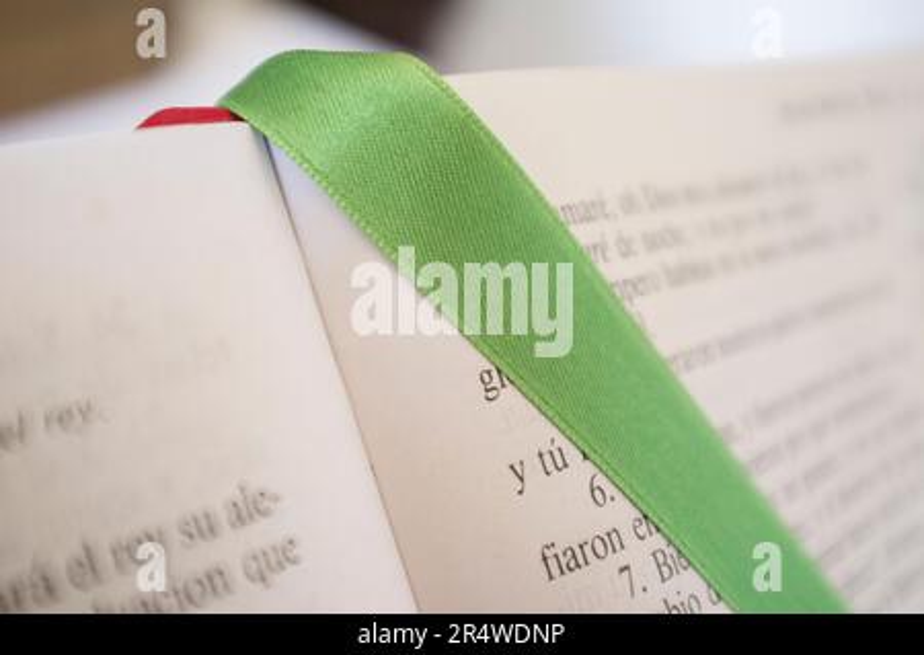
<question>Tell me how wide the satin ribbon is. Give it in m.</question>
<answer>0.010 metres.</answer>
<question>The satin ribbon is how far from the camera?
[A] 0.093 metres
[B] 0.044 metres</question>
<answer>A</answer>
